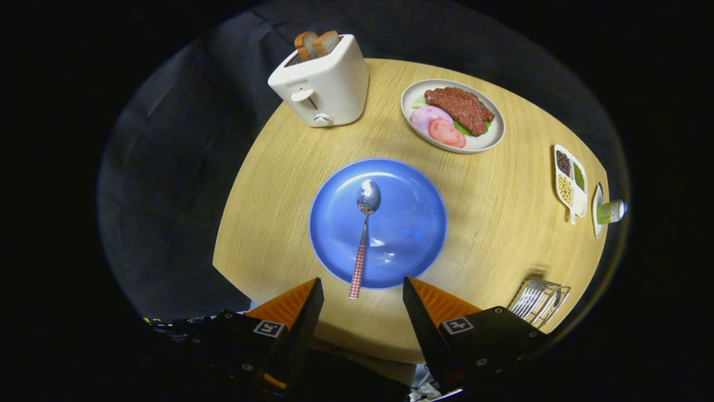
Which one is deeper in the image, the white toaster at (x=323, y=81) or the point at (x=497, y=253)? The point at (x=497, y=253).
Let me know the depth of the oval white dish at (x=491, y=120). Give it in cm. 24.7 cm.
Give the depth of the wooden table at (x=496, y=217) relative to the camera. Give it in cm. 23.8 cm.
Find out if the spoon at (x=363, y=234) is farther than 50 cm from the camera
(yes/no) No.
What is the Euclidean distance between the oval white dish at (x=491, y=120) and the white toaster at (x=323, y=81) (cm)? 31.0 cm.
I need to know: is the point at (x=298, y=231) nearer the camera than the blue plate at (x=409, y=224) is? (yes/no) No.
